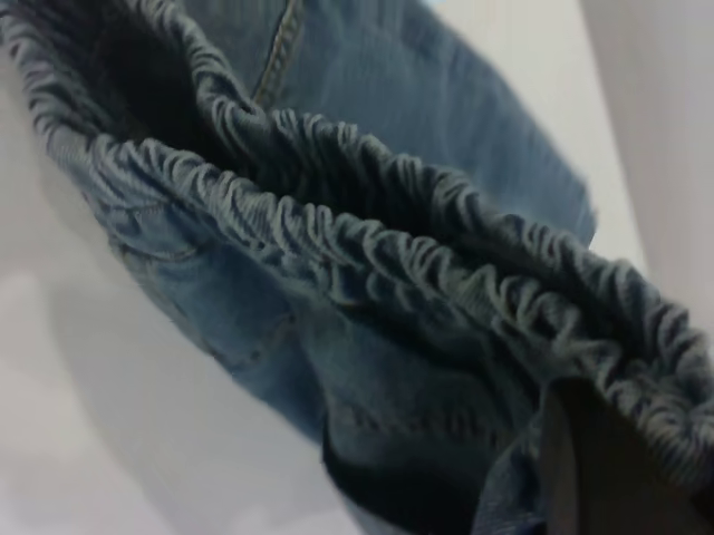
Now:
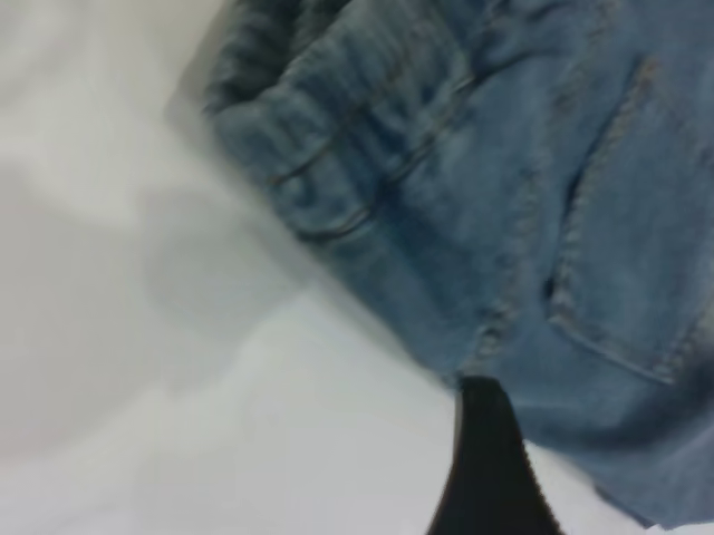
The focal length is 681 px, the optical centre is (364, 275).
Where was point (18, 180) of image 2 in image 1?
out of view
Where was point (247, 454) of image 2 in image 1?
out of view
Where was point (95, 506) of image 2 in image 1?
out of view
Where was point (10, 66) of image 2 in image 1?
out of view
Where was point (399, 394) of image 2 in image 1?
[80, 262]
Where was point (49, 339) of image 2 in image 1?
out of view
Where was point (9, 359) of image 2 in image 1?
out of view
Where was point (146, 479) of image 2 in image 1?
out of view
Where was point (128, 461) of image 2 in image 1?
out of view
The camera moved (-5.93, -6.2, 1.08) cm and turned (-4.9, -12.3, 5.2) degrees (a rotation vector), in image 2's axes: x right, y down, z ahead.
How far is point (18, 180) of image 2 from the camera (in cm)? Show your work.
Same point in image 1: out of view, so can't triangulate
Depth ≈ 15.9 cm
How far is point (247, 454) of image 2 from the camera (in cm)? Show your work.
Same point in image 1: out of view, so can't triangulate
Depth ≈ 21.0 cm
